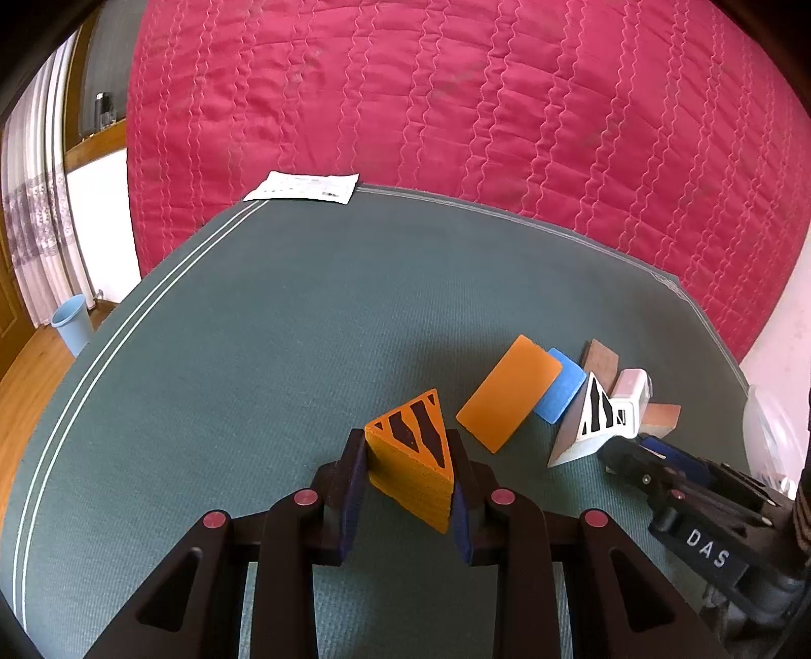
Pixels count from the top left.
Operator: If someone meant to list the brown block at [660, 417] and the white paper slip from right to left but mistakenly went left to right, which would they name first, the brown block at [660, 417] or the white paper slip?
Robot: the white paper slip
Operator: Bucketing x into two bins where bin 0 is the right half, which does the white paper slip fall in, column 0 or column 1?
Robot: column 1
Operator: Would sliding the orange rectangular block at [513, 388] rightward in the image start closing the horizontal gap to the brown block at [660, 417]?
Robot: yes
